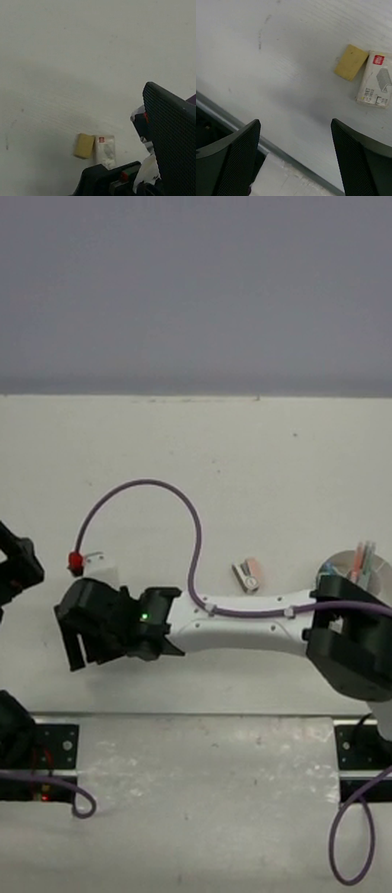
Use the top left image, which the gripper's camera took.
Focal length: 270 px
The distance from the camera to the tan block near (x=85, y=145) is 40 centimeters.
The breadth of the tan block near (x=85, y=145) is about 3 centimeters.
